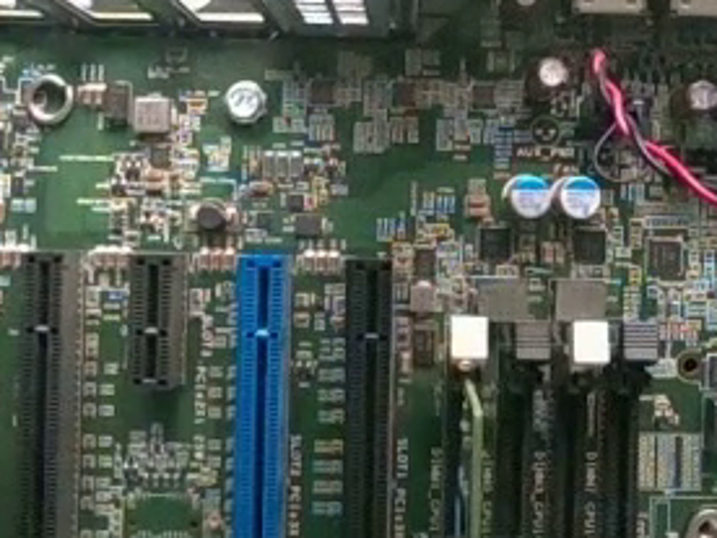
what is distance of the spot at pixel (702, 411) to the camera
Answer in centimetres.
About 20.3cm.

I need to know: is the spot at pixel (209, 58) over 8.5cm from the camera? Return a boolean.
True

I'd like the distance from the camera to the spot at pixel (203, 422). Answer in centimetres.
About 20.8cm.

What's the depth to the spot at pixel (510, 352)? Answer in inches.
About 7.8in.

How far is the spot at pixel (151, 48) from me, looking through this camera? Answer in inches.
About 8.0in.

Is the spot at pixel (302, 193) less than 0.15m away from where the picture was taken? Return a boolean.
False

